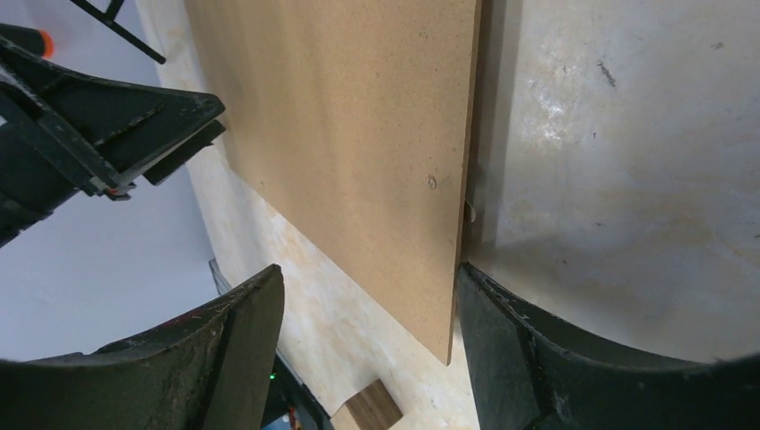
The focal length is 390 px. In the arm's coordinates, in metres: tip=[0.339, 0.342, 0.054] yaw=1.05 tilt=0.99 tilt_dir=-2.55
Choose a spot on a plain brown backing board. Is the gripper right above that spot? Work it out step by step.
Plain brown backing board: pixel (341, 75)
Spot straight below the gripper: (425, 247)
Error right in the picture ≈ -0.056 m
Error up in the picture ≈ 0.062 m
Picture right, in the arm's axes = (cos(yaw), sin(yaw)) = (cos(1.05), sin(1.05)) = (0.498, 0.867)
Picture up, in the arm's axes = (-sin(yaw), cos(yaw)) = (-0.867, 0.498)
Move = error right × picture right + error up × picture up = -0.056 × (0.498, 0.867) + 0.062 × (-0.867, 0.498) = (-0.082, -0.018) m
Goal = tip + move = (0.339, 0.342) + (-0.082, -0.018) = (0.257, 0.324) m
Length of the move = √((-0.082)² + (-0.018)²) = 0.084 m
Lined up (within 0.02 m)? 0.084 ≥ 0.02, so no
